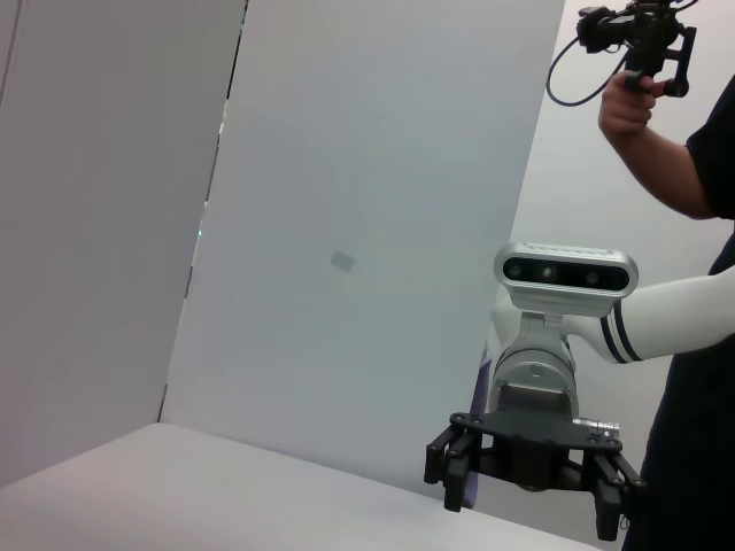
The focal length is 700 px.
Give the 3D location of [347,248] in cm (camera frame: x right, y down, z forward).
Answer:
(-1.7, -4.0, 93.2)

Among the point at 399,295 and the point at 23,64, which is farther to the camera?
the point at 399,295

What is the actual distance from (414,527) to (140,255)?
44.2 cm

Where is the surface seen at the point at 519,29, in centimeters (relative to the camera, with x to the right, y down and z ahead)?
(20.1, -31.5, 88.8)

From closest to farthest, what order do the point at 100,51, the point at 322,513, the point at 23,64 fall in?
the point at 23,64
the point at 100,51
the point at 322,513

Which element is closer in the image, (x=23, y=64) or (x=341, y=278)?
(x=23, y=64)

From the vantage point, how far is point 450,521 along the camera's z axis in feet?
2.729

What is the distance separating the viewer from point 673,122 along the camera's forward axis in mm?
2002

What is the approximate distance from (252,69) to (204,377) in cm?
42.5

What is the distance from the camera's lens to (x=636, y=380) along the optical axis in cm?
209.1

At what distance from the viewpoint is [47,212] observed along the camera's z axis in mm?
639

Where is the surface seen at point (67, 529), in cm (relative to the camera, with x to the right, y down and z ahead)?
(-25.6, 22.0, 61.7)

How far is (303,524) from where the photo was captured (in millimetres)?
735

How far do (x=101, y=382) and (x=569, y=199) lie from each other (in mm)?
1554

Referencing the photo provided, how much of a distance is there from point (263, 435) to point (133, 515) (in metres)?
0.295

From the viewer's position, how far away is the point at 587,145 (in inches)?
79.68

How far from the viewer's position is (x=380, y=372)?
3.033ft

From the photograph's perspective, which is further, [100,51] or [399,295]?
[399,295]

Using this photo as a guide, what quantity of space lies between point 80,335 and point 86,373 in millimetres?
52

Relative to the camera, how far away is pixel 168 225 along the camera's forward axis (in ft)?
2.856

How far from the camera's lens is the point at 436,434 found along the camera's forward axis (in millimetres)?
912

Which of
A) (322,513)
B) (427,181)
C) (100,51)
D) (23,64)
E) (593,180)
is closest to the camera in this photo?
(23,64)

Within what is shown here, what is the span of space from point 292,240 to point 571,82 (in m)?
1.402
